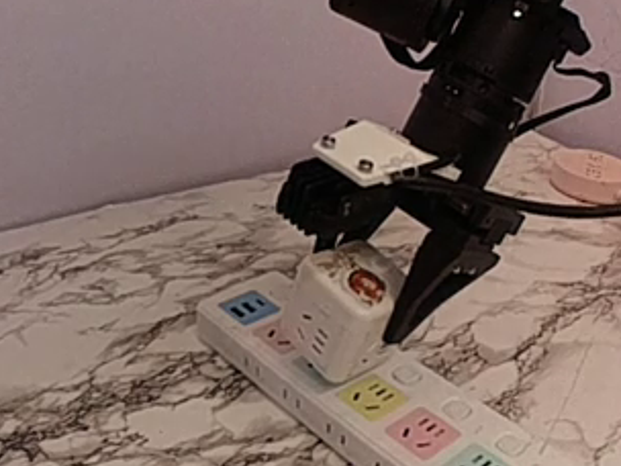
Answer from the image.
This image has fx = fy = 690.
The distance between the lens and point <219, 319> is 484 mm.
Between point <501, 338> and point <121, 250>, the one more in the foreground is point <501, 338>.
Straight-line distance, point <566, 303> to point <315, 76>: 394 mm.
